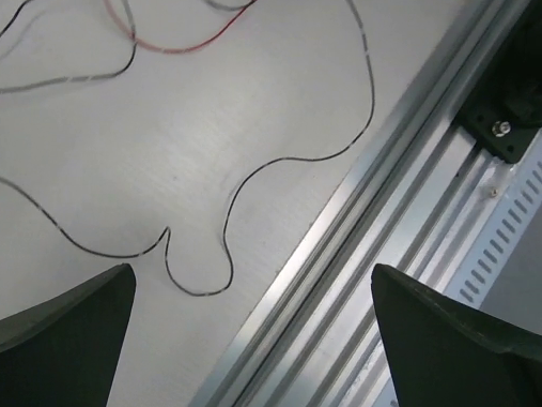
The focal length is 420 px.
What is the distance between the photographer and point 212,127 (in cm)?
30.2

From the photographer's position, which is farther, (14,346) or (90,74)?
(90,74)

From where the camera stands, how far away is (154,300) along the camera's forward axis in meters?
0.287

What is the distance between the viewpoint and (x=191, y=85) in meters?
0.299

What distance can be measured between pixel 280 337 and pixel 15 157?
8.80 inches

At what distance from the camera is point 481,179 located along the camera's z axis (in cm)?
37.3

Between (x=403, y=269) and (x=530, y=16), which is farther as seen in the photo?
(x=530, y=16)

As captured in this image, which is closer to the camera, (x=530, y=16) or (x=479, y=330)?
(x=479, y=330)

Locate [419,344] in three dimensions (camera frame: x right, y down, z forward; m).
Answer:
(0.037, 0.036, 0.108)

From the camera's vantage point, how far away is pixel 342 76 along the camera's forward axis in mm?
336

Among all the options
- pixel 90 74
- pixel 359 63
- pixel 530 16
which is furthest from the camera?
pixel 530 16

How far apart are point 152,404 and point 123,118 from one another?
0.201m

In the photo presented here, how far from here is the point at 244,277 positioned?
30.8 cm

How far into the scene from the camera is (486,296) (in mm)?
377

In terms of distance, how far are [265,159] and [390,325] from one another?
7.90 inches

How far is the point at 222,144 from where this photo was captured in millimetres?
305

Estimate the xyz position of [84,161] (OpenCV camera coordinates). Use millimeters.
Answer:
(-126, -28, 275)

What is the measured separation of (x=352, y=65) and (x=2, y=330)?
1.020 feet

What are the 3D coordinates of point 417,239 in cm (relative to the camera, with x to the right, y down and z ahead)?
(11.9, 3.0, 35.5)

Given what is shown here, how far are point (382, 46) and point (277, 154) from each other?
0.416ft

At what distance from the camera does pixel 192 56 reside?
299mm

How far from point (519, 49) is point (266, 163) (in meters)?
0.251

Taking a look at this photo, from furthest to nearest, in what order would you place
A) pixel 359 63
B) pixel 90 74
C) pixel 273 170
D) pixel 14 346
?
pixel 359 63 → pixel 273 170 → pixel 90 74 → pixel 14 346
